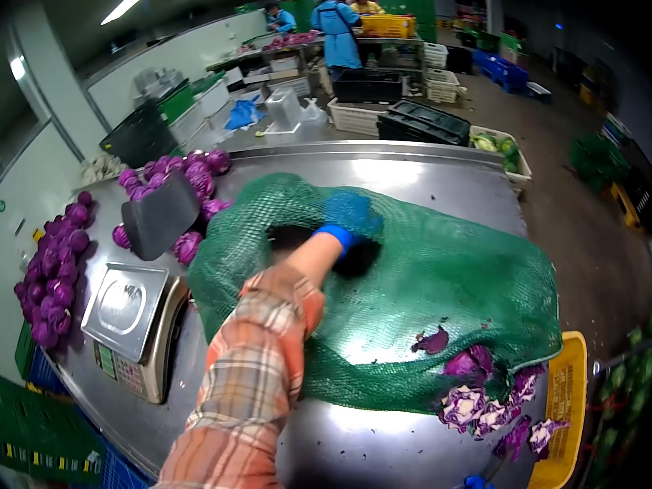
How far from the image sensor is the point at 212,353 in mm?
239

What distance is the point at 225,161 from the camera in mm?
800

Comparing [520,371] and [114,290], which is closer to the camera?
[520,371]

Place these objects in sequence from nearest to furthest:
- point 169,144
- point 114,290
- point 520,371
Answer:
point 520,371 < point 114,290 < point 169,144

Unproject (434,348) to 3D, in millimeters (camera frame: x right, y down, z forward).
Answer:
(212, 197, 421)

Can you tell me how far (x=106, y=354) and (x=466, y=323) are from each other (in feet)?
2.876

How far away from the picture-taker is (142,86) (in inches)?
58.03

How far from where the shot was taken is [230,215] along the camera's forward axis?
388 millimetres

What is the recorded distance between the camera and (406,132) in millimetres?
1411

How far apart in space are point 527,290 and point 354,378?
391 mm

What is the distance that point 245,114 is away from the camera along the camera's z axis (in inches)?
93.52

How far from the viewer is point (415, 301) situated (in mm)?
483

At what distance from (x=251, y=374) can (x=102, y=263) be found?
98.2 cm

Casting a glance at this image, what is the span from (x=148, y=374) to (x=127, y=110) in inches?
87.90

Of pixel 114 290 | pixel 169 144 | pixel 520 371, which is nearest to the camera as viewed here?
pixel 520 371

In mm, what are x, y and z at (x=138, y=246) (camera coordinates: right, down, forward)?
(-515, 5, 550)

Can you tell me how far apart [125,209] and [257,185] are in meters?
0.539

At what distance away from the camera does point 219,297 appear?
1.151ft

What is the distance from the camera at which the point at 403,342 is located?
1.470 feet

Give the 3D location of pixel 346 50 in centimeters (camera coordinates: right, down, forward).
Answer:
(23.9, -185.3, 187.4)

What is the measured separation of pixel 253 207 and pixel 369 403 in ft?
1.208

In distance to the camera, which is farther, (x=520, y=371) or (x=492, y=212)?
(x=492, y=212)
